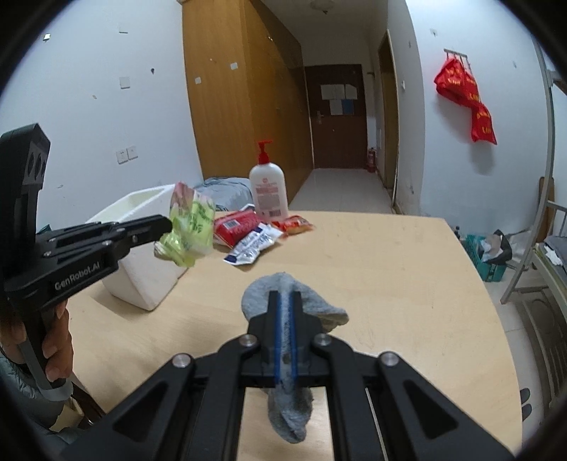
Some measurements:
depth at pixel (110,170) (mm): 963
Distance (pixel (110,170), pixel (119,164)) (mm): 87
depth of pixel (134,137) (mm): 1082
pixel (271,99) range from camera (mm): 1823
pixel (271,99)–pixel (259,400) distance (mm): 2272
